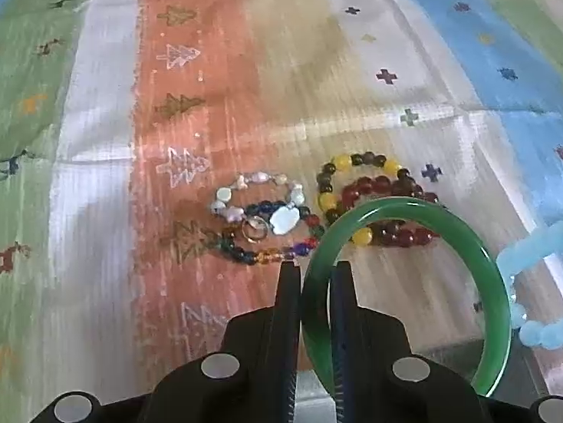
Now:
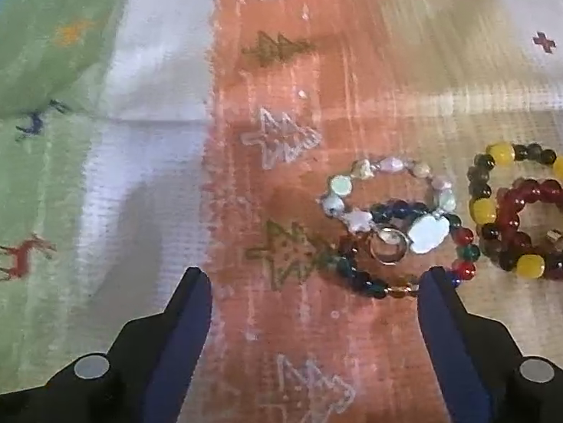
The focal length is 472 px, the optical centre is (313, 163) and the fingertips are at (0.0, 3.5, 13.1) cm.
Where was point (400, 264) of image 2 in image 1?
[265, 241]
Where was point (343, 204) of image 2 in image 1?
[224, 205]
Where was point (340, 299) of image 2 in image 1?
[224, 267]
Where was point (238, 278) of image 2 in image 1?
[154, 257]
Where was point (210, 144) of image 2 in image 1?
[134, 174]
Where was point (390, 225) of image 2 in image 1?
[257, 216]
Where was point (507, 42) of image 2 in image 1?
[353, 81]
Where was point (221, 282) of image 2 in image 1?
[143, 261]
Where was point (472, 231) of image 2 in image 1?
[319, 216]
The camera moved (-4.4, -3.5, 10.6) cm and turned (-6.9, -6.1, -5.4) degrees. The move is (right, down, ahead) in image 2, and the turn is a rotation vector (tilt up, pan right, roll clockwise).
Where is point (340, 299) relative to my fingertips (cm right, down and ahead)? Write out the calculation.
Match in image 1: (224, 267)
Lens distortion: small
Corrected for the turn = (224, 267) rotated by (6.9, 6.1, 5.4) degrees = (270, 201)
Shift in y = 201 - 299 = -98 px
Pixels from centre = 201 - 163 = 38 px
Depth = (focal length * move down - pixels from centre * move ahead) / shift = (472 * (-3.5) - 38 * 10.6) / (-98) = (-1652 - 402.8) / (-98) = -2054.8 / (-98) = 21.0 cm
Right of the camera ≈ 1.3 cm
Down from the camera ≈ 6.2 cm
From the fingertips = (right, down, depth) - fingertips = (1.3, 6.2, 21.0) - (0.0, 3.5, 13.1) = (1.3, 2.7, 7.9) cm
Between the fingers? no
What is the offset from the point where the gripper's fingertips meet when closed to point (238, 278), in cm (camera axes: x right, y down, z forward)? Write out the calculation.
Match in image 1: (154, 257)
Lens distortion: small
Corrected for the turn = (154, 257) rotated by (6.9, 6.1, 5.4) degrees = (205, 185)
Shift in y = 185 - 278 = -93 px
Pixels from centre = 185 - 163 = 22 px
Depth = (focal length * move down - pixels from centre * move ahead) / shift = (472 * (-3.5) - 22 * 10.6) / (-93) = (-1652 - 233.2) / (-93) = -1885.2 / (-93) = 20.3 cm
Right of the camera ≈ -3.3 cm
Down from the camera ≈ 5.1 cm
From the fingertips = (right, down, depth) - fingertips = (-3.3, 5.1, 20.3) - (0.0, 3.5, 13.1) = (-3.3, 1.6, 7.2) cm
Between the fingers? no
